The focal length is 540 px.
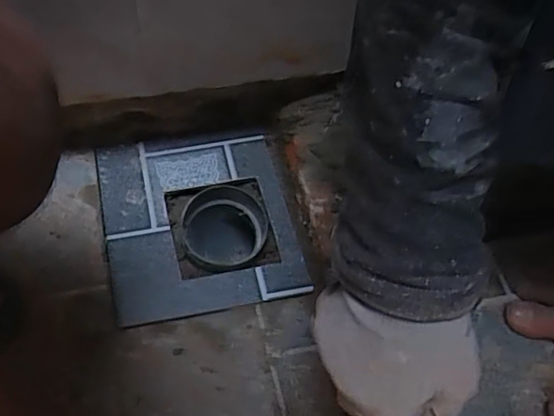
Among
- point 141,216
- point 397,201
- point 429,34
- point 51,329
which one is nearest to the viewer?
point 429,34

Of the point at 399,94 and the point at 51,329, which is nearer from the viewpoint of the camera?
the point at 399,94

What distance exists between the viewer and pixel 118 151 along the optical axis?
621 millimetres

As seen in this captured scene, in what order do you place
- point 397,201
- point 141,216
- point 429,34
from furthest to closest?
point 141,216 > point 397,201 > point 429,34

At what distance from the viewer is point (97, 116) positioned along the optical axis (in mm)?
560

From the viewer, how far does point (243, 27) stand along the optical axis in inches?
19.64

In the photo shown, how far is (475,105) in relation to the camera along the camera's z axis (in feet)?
0.862

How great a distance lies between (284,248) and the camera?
59.1 centimetres

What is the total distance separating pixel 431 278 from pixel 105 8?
34.0 cm

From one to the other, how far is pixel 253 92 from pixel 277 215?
13.7 cm

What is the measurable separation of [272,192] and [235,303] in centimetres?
14.6

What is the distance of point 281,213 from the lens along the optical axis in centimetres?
60.9

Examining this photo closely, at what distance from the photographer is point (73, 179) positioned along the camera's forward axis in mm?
592

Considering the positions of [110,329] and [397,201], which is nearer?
[397,201]

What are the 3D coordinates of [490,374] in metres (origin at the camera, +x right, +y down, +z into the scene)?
(0.172, 0.137, 0.465)

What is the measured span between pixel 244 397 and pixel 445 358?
261mm

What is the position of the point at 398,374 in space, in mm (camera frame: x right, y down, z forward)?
(65, 90, 300)

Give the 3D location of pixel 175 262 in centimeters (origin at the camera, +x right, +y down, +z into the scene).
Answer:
(-10.9, 5.8, 56.2)

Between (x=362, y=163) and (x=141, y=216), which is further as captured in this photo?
(x=141, y=216)

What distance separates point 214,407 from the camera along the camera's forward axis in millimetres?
497

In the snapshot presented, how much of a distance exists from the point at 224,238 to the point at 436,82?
45.0cm

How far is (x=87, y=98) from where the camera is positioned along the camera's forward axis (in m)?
0.528

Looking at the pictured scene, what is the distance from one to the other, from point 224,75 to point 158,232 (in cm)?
18.1
